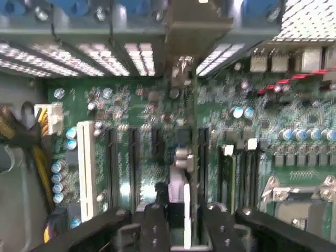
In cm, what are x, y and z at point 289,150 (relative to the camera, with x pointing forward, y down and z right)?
(19.1, 2.1, 11.4)

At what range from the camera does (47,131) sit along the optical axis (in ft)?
0.53

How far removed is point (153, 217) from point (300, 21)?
0.13m

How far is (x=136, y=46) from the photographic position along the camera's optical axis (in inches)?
3.60

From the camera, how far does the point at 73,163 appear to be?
0.598ft

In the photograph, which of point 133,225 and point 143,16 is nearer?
point 143,16

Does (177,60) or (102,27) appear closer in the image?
(102,27)

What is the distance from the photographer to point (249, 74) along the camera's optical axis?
182 millimetres

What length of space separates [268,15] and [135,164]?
15.1 cm

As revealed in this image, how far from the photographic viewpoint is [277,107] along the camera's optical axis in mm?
188

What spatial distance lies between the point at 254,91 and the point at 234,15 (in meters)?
0.12

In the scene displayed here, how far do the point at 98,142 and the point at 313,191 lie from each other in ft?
0.67

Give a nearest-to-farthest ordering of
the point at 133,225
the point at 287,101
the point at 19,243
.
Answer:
the point at 133,225, the point at 19,243, the point at 287,101

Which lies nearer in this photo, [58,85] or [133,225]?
[133,225]

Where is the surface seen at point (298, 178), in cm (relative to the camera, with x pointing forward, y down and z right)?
(19.5, 4.8, 12.5)

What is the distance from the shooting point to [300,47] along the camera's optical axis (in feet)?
0.51

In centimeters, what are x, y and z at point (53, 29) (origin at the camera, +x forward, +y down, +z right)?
(7.3, -3.6, -4.1)

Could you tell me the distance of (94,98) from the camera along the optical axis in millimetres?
181

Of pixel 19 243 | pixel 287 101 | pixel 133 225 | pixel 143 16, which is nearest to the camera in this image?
pixel 143 16

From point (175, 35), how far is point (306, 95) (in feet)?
0.55

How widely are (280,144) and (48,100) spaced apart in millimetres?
213

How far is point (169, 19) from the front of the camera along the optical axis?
0.227 ft

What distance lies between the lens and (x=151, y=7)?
0.07m
